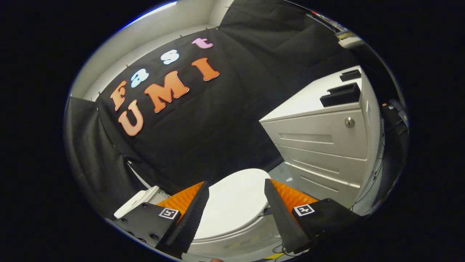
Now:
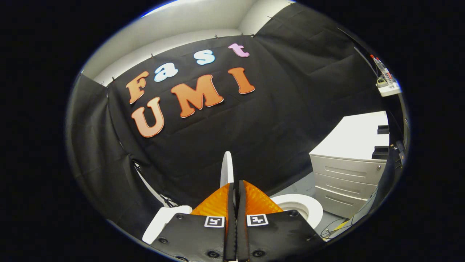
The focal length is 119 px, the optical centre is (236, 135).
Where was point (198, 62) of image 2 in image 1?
[165, 62]
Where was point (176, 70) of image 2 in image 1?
[147, 74]
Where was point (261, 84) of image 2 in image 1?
[226, 68]
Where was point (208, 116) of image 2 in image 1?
[178, 106]
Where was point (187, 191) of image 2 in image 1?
[175, 181]
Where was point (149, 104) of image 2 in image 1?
[129, 107]
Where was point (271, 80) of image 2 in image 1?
[236, 62]
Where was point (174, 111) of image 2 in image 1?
[149, 108]
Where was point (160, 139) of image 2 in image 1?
[143, 135]
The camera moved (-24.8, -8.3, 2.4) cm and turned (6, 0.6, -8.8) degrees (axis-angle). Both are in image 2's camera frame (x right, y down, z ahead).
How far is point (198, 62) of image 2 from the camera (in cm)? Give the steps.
Same point in image 1: (165, 62)
Lens distortion: too large to triangulate
Estimated depth ~ 87.1 cm
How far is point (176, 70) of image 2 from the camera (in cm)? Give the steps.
Same point in image 1: (147, 74)
Lens distortion: too large to triangulate
Estimated depth ~ 82.7 cm
